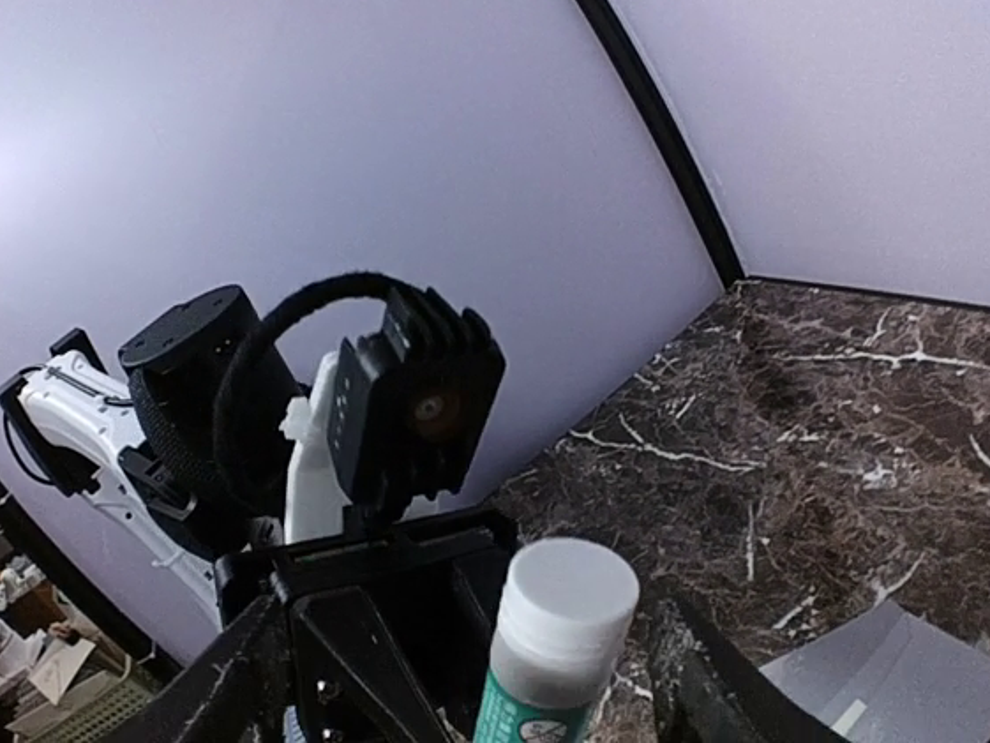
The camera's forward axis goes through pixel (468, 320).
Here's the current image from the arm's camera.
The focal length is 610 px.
from the fingertips to the green label, what's the x, y, z offset in inches? axes are x forward, y left, z up. Answer: (0.2, -0.3, -1.0)
